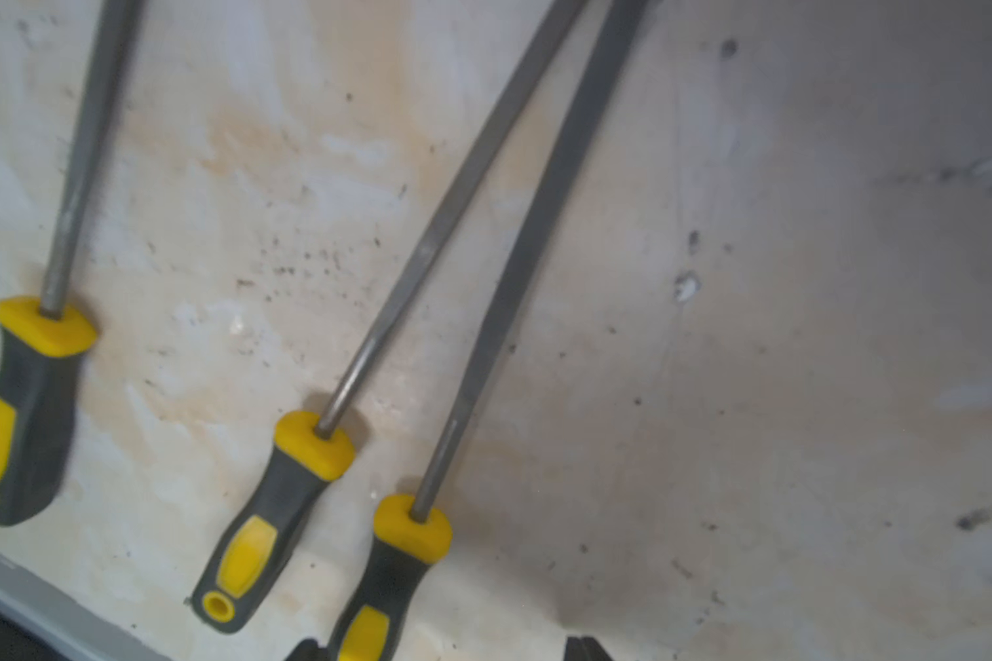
[request] Estimate how far the yellow-and-grey-handled steel file at [394, 577] sits to the left or right of the gripper tips. (in cm)
[reply] 1.3 left
[request] How far must the jaws travel forward to reach the level of the yellow-and-grey-handled steel file at [394, 577]? (in cm) Digits only.
[reply] 0.6
